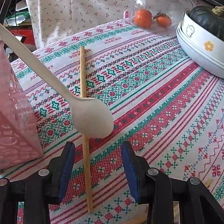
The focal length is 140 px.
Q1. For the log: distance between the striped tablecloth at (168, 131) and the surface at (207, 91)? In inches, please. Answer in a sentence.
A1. I get 4.5in.

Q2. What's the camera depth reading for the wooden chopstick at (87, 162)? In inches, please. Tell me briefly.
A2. Roughly 5.1in.

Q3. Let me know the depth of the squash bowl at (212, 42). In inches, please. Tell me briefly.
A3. Somewhere near 6.7in.

